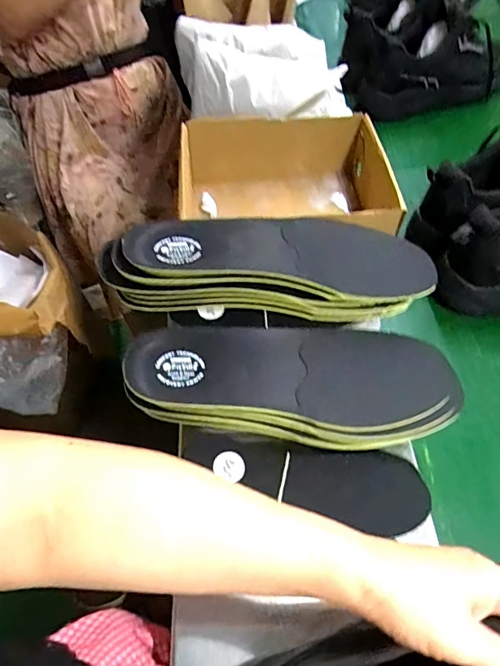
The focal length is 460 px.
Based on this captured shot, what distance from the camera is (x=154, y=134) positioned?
978mm

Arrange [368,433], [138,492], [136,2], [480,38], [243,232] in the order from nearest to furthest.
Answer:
[138,492], [368,433], [243,232], [480,38], [136,2]

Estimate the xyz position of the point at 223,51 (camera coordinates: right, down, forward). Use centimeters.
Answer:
(-3.9, -41.3, 67.9)

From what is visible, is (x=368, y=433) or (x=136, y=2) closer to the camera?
(x=368, y=433)

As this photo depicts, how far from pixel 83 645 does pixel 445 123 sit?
39.81 inches

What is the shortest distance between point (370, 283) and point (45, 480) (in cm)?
32.5

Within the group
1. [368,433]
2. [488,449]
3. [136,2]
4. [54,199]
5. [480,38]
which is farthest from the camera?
[54,199]

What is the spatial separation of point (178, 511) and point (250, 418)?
0.150 m

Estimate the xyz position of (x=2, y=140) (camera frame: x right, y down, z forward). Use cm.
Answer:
(-62.4, -48.5, 116.6)

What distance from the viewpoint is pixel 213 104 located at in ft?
2.180

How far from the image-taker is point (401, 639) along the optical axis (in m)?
0.243

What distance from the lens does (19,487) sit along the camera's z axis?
22.1 cm

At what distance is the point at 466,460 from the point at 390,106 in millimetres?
677

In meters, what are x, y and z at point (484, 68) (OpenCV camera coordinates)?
(0.435, -0.489, 0.857)

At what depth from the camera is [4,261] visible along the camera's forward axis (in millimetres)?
1091

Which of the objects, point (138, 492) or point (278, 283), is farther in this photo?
point (278, 283)

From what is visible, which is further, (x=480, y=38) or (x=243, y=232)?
(x=480, y=38)

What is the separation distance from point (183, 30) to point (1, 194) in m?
0.800

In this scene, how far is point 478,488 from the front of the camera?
18.70 inches

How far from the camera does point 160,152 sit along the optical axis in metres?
0.996

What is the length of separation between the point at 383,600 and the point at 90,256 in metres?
0.976

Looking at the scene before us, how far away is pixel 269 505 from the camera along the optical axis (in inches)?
10.89

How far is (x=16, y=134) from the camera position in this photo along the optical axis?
47.09 inches
